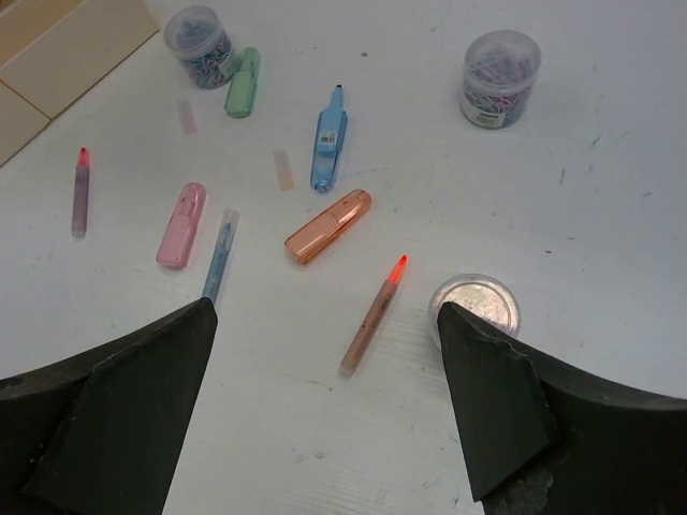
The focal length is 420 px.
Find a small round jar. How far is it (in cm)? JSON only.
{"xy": [501, 63], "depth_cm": 33.4}
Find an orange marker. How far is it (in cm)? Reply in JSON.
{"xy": [363, 337], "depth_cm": 32.8}
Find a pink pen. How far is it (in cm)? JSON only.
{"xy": [79, 214], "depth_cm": 41.9}
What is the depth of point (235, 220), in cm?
39.0
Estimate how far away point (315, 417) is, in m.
0.321
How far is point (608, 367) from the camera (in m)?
0.296
